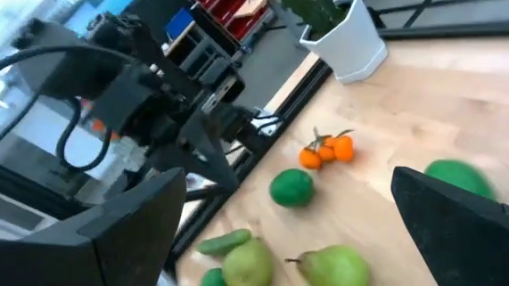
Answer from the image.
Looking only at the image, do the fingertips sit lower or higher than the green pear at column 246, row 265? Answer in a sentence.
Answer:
The fingertips are higher in the image.
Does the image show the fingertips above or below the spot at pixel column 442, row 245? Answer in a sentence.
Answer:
In the image, the fingertips are above the spot at pixel column 442, row 245.
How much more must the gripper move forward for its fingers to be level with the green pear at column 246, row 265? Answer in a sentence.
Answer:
Looking down the gripper's axis, the fingertips are behind the green pear at column 246, row 265 by 9.6 in.
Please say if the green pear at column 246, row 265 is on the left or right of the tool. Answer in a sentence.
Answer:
Relative to the end effector, the green pear at column 246, row 265 falls on the left.
